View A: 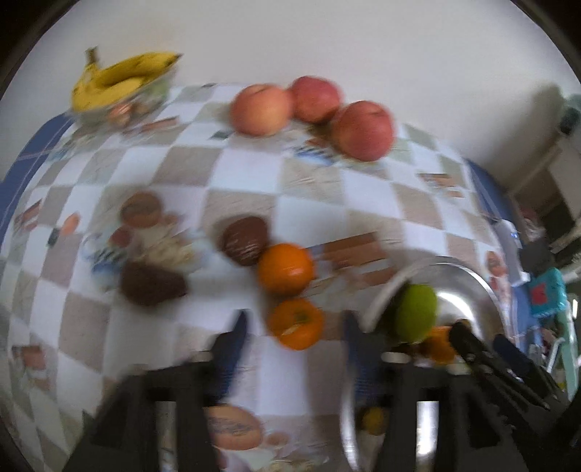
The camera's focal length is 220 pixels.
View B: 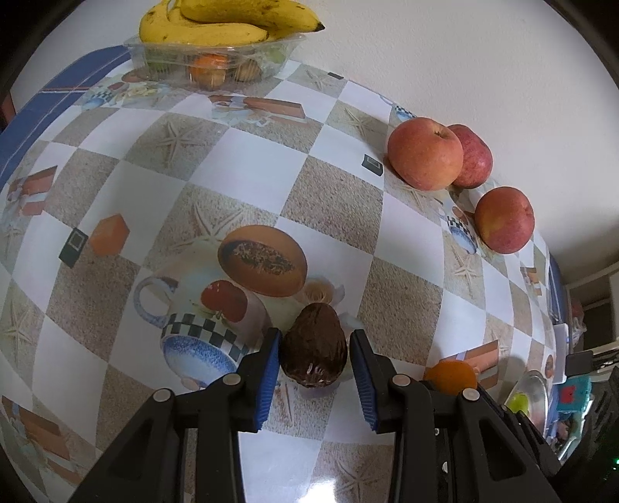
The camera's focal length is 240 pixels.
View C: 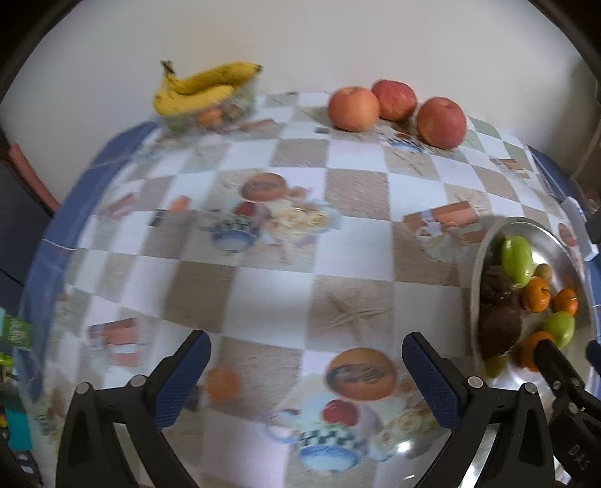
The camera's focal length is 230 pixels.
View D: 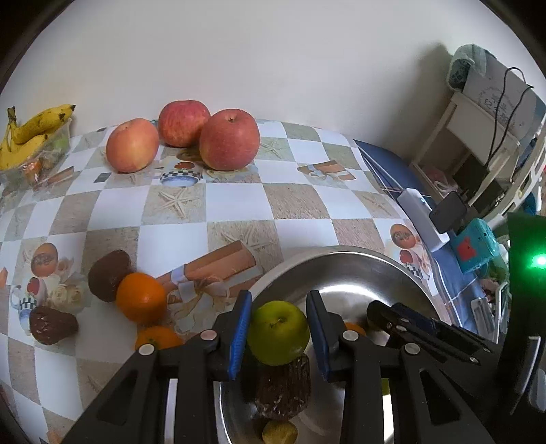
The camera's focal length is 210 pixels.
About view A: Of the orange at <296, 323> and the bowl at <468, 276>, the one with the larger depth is the bowl.
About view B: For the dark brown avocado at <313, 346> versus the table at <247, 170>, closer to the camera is the dark brown avocado.
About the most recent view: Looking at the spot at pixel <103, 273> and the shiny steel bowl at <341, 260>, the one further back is the shiny steel bowl at <341, 260>.
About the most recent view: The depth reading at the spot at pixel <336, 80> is 12 inches.
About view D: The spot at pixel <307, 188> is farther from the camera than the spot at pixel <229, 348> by 7 inches.
